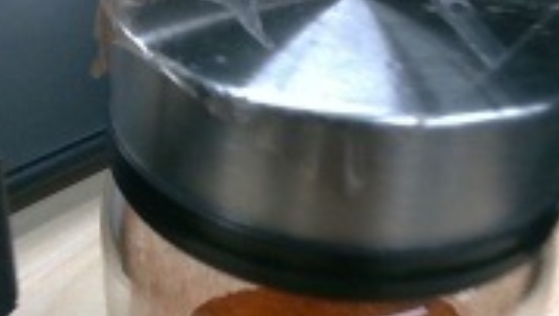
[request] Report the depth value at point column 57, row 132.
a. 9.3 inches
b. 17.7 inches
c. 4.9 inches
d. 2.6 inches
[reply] a
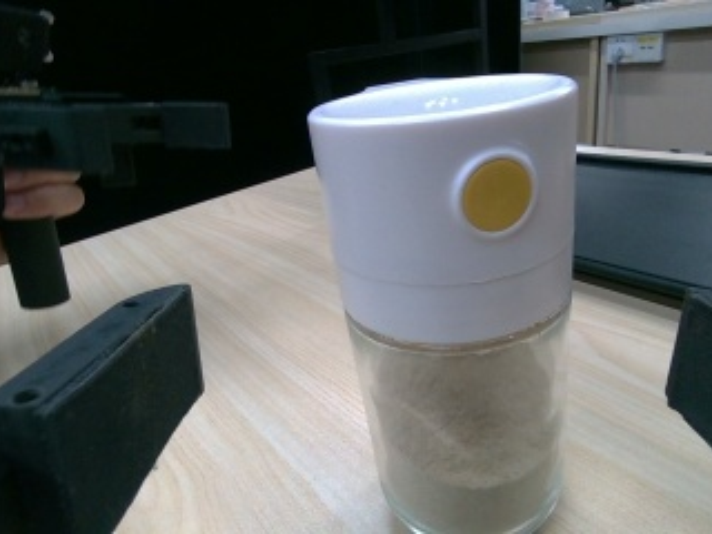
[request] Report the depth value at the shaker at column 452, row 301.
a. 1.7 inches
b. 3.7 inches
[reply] b
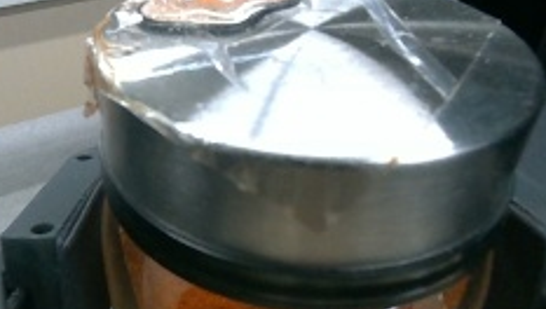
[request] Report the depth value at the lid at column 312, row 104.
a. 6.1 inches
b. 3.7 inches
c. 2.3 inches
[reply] c
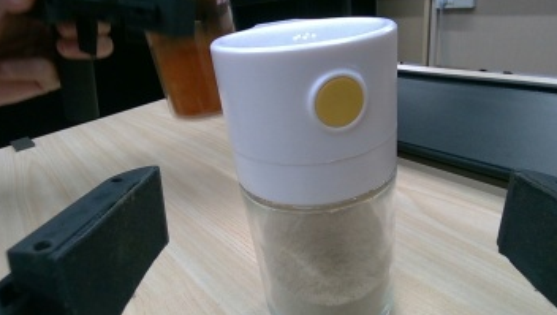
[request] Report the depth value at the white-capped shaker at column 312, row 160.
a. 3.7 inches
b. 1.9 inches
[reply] a
